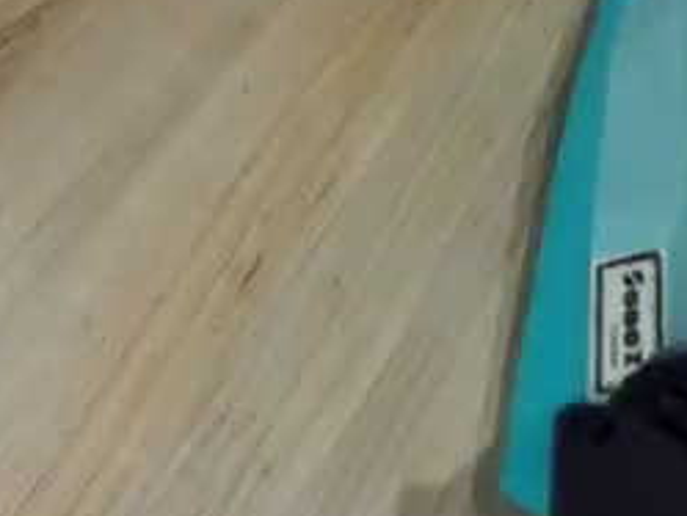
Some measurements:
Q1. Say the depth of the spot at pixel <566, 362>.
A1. 21.4 cm

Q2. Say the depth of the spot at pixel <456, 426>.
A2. 24.9 cm

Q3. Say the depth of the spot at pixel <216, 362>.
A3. 24.9 cm

